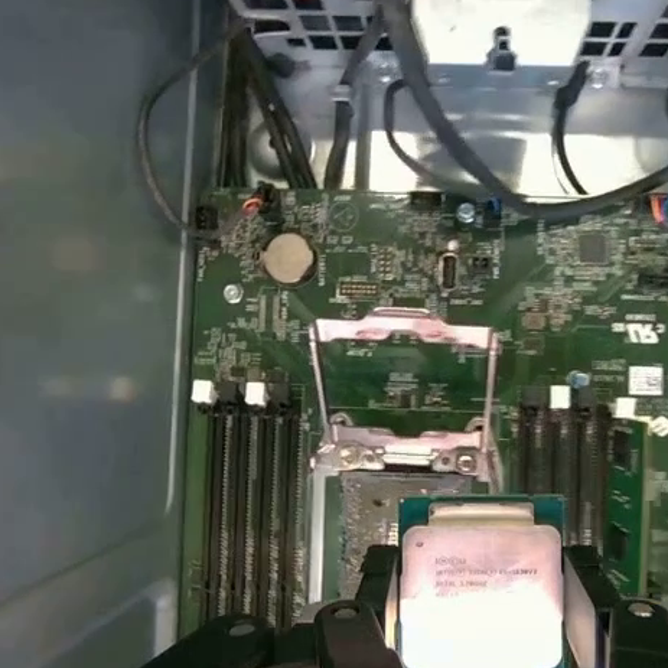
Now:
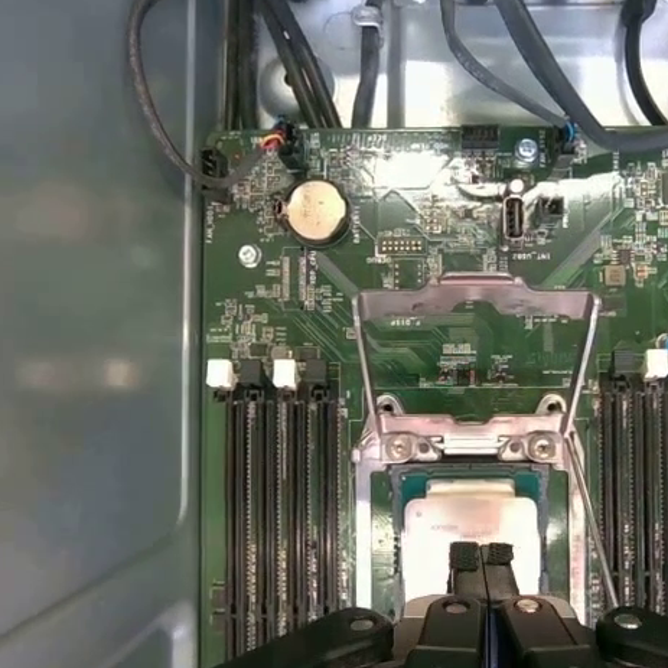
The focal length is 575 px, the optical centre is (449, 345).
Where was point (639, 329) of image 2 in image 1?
[554, 366]
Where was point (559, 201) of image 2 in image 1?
[488, 258]
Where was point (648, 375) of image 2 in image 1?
[552, 406]
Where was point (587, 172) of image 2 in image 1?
[517, 232]
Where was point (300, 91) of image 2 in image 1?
[282, 154]
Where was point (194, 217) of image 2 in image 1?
[188, 259]
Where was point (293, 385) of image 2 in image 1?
[262, 403]
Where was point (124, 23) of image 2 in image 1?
[136, 114]
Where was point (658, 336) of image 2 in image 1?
[570, 373]
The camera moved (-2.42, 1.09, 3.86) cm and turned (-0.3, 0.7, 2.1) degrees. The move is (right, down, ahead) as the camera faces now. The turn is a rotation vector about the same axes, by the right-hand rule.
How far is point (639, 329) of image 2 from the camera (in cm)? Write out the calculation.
Match in image 1: (554, 366)
Lens distortion: small
Corrected for the turn = (554, 366) rotated by (0.3, -0.7, -2.1) degrees = (547, 359)
Disparity in x = 547 - 639 = -92 px
Pixels from centre = 547 - 449 = 98 px
Depth = (focal length · move right - pixels from centre · move ahead) / disparity = (575 · (-2.42) - 98 · 3.86) / (-92) = (-1391.5 - 378.28) / (-92) = -1769.78 / (-92) = 19.2 cm
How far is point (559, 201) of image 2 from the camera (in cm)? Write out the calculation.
Match in image 1: (488, 258)
Lens distortion: small
Corrected for the turn = (488, 258) rotated by (0.3, -0.7, -2.1) degrees = (478, 254)
Disparity in x = 478 - 559 = -81 px
Pixels from centre = 478 - 449 = 29 px
Depth = (focal length · move right - pixels from centre · move ahead) / disparity = (575 · (-2.42) - 29 · 3.86) / (-81) = (-1391.5 - 111.94) / (-81) = -1503.44 / (-81) = 18.6 cm
